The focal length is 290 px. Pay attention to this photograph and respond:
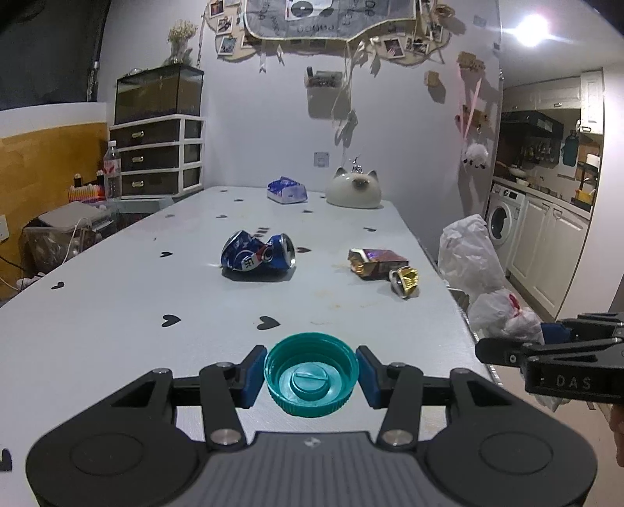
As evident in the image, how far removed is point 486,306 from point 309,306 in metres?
0.225

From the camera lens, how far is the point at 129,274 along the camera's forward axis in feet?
1.312

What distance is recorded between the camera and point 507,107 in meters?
2.150

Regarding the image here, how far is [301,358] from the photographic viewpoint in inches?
5.76

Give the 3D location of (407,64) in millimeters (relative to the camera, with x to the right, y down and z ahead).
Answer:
(345, -790, 781)

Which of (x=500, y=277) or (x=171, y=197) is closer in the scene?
(x=500, y=277)

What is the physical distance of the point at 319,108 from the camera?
0.907 meters

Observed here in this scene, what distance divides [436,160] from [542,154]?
2.424 m

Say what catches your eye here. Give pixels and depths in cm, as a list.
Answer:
- teal cap [311,375]: 13.1 cm
- blue-and-white packet [286,190]: 83.0 cm
- cat-shaped ceramic [353,189]: 83.4 cm
- crushed blue can [257,254]: 40.4 cm
- flattened brown carton [376,262]: 43.7 cm

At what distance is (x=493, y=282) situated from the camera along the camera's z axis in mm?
180

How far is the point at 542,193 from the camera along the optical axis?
5.635 feet

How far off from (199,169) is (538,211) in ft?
7.960

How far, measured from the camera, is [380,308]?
1.218 feet

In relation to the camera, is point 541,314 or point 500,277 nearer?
point 500,277

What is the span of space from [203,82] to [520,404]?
1.261 metres

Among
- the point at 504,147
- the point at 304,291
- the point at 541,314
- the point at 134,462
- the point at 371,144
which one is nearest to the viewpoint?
the point at 134,462

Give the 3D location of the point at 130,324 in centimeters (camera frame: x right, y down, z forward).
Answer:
(-21.4, 4.7, 29.4)

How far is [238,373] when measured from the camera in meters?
0.111
